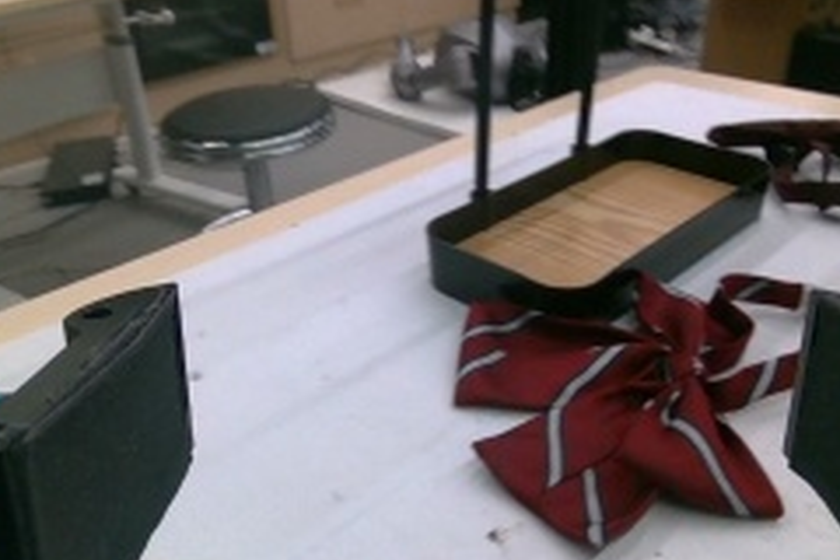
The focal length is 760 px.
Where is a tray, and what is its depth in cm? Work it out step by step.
Position in the image: (645, 197)
Opposite edges: (427, 233), (764, 190)
Size in the image = √((764 − 427)² + (233 − 190)²) = 340 px
Actual size ≈ 19.0 cm
Depth = focal length × actual size ÷ size in the image = 760 × 19.0 ÷ 340 = 42.5 cm
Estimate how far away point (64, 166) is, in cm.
224.4
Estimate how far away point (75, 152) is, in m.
2.346
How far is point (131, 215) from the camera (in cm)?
203.6
